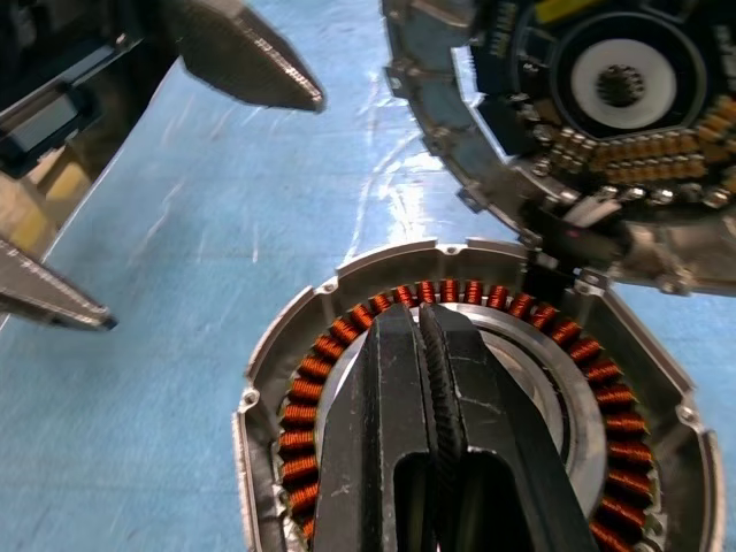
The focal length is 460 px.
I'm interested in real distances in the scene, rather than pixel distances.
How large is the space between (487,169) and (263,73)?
6.5 centimetres

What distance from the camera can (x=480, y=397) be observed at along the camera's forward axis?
64 mm

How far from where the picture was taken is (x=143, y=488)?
129 mm

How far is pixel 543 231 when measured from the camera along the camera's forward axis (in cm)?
10.6

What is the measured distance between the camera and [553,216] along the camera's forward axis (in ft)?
0.329

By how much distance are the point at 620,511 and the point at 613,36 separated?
0.088m

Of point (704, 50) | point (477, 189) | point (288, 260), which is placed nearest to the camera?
point (704, 50)

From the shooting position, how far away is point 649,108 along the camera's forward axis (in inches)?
2.93

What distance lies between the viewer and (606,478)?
9.4cm

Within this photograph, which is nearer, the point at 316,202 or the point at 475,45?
the point at 475,45

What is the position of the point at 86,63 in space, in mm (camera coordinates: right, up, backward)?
(-79, 61, -127)

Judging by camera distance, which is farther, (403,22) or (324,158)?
(324,158)

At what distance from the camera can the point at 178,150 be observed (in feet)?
0.759

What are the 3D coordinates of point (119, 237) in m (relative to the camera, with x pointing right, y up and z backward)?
(-0.107, 0.018, -0.196)

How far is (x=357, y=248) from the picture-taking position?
0.573 ft

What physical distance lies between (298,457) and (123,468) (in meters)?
0.065

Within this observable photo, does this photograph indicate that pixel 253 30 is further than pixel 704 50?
Yes

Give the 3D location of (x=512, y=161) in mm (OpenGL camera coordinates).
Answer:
(32, 25, -98)

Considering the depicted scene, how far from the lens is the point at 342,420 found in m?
0.067

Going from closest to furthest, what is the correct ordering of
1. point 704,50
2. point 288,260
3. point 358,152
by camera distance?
point 704,50 < point 288,260 < point 358,152

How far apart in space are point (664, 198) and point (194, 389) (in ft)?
0.449

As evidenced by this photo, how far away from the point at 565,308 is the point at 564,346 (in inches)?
0.47

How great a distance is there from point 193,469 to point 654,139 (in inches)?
5.44
